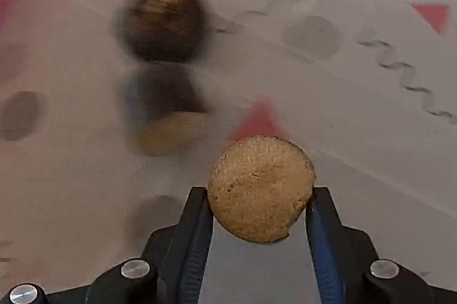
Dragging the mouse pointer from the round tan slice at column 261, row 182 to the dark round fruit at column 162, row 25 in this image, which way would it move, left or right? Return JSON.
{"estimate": "left"}
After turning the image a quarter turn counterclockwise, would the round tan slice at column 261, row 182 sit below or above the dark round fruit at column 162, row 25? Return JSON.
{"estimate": "above"}
